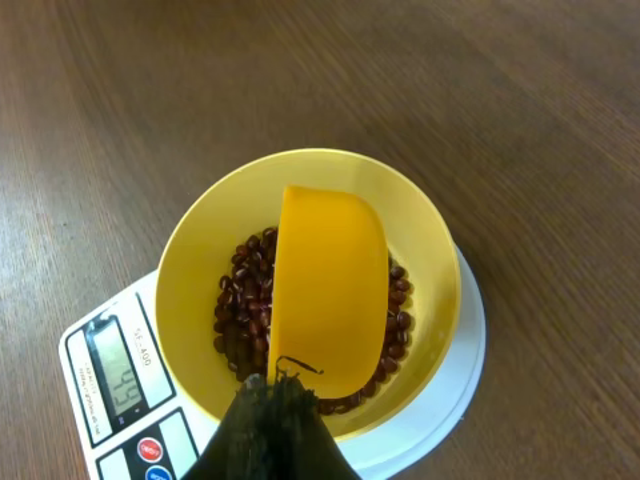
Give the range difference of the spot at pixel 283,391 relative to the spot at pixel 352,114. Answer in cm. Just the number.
-22.2
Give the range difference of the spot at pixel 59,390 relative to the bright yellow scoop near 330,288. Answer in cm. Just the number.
12.4
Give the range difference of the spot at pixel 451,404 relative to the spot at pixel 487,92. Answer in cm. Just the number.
-11.0
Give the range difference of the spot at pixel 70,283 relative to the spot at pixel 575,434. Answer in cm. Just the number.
6.9
